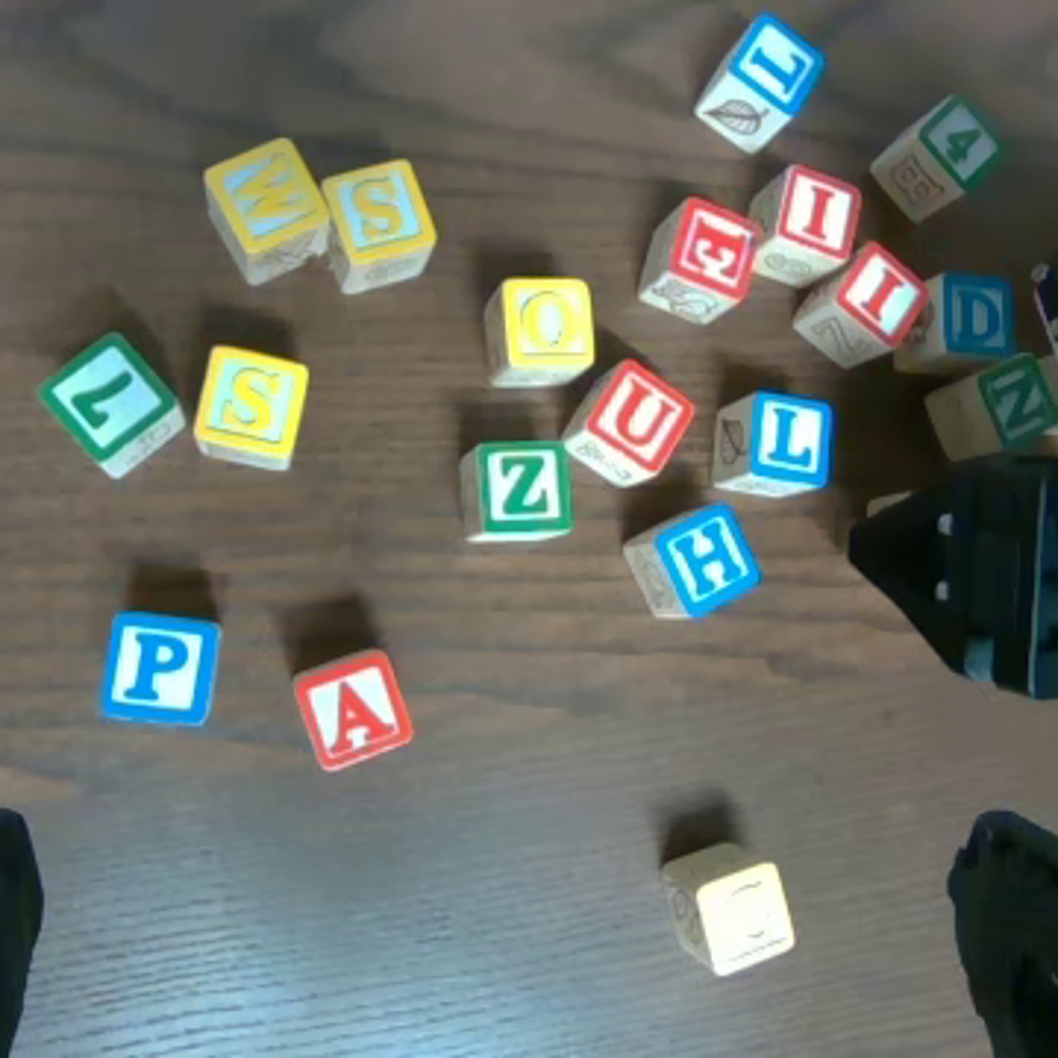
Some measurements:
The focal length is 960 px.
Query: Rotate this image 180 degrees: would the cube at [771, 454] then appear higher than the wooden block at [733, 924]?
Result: no
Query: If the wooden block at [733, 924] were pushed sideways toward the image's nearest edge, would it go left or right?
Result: right
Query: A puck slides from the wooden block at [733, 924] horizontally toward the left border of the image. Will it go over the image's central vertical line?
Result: yes
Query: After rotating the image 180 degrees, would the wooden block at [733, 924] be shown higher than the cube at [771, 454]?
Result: yes
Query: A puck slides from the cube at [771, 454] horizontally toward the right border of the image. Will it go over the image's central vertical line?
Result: no
